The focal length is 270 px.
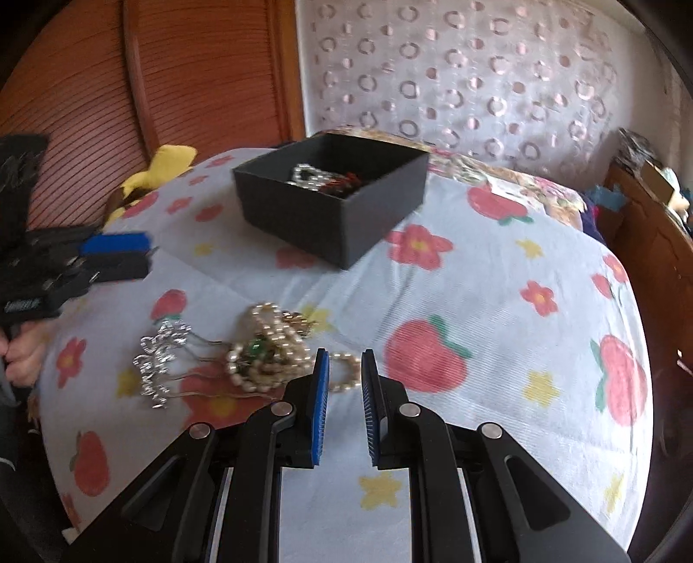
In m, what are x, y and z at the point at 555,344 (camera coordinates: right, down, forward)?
(0.142, 0.036, 0.137)

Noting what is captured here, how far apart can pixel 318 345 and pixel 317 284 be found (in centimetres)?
4.8

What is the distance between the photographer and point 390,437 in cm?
7.1

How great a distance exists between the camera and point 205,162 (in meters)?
0.41

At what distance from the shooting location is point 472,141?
5.030 ft

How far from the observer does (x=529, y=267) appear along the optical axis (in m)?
0.19

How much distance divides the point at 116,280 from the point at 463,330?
0.701 ft

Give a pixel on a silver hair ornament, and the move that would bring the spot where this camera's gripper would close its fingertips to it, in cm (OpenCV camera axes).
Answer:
(158, 359), offset (-11.5, 0.5, 0.1)

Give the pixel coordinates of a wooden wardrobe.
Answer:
[129,100]

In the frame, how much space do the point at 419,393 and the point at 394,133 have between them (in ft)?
6.89

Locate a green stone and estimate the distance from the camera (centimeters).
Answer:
[256, 347], 13.3 centimeters

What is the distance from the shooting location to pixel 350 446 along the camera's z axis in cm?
11.1

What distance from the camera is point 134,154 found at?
0.58 meters

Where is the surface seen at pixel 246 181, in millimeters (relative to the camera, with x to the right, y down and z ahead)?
(-80, -89, 192)

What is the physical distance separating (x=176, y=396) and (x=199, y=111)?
1021 mm

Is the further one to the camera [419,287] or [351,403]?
[419,287]

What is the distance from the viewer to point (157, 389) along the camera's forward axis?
0.389 ft

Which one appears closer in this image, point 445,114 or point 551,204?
point 551,204

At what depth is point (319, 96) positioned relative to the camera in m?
1.77
